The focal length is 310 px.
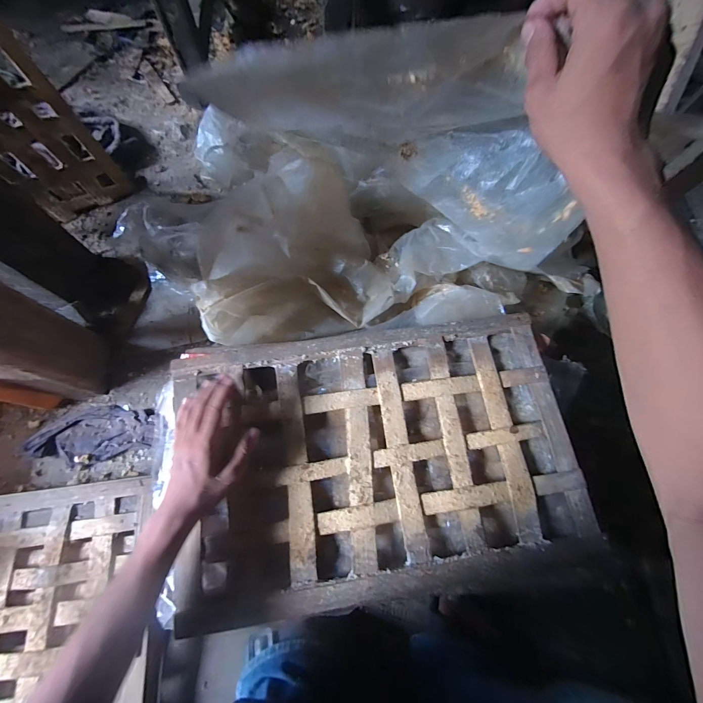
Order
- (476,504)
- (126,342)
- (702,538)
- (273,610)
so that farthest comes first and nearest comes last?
(126,342) → (476,504) → (273,610) → (702,538)

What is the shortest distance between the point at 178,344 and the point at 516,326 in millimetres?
616

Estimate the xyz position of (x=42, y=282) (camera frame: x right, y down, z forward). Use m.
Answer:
(-0.539, -0.121, 0.548)

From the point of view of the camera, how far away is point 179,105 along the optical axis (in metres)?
0.784

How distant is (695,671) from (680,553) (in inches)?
2.27

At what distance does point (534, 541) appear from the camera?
40.4cm

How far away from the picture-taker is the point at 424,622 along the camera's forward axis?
49.3cm

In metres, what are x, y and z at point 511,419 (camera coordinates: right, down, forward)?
(0.232, 0.099, 0.457)

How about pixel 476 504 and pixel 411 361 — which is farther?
pixel 411 361

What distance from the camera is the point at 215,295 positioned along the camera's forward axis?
0.450 meters

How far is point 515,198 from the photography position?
0.438 meters

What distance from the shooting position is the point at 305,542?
39.1cm

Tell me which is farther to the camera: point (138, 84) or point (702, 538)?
point (138, 84)

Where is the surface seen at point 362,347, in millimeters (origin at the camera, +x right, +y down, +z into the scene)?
(16, -6, 465)

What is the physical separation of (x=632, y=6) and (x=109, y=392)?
787mm

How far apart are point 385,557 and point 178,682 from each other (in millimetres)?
373

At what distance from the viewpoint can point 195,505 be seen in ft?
1.142

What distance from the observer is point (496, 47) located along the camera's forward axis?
0.272 m

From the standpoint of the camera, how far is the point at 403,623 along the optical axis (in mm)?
504

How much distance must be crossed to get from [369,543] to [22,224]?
0.730 meters

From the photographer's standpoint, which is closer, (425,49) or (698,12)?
(425,49)

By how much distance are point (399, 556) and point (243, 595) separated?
7.67 inches

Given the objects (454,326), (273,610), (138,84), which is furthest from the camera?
(138,84)
